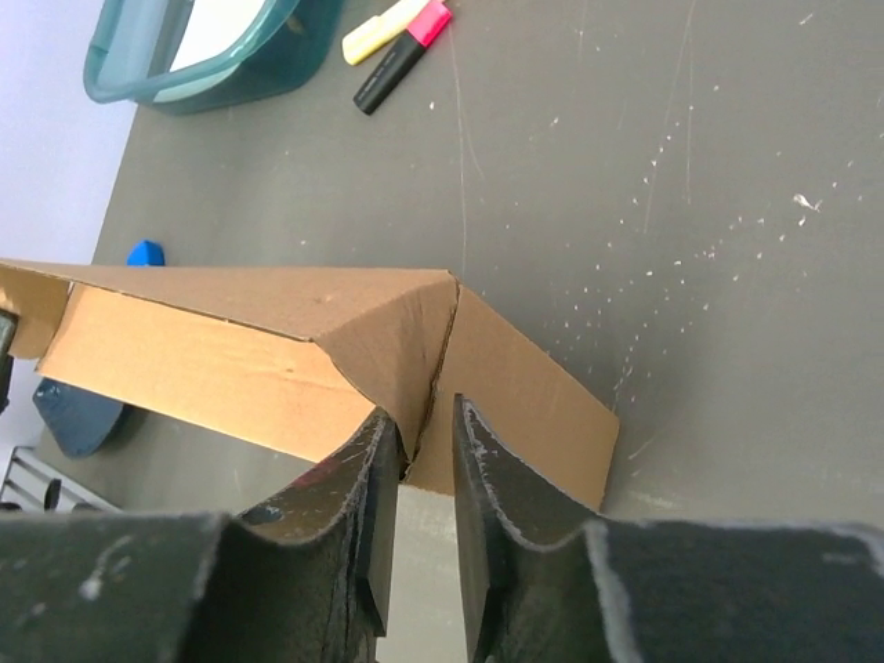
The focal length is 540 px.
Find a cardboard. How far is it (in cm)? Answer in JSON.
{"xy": [278, 358], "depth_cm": 21.6}
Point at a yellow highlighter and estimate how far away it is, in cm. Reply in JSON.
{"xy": [361, 42], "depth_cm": 47.2}
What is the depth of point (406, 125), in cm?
44.0
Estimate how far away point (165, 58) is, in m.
0.671
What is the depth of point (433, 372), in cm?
15.7
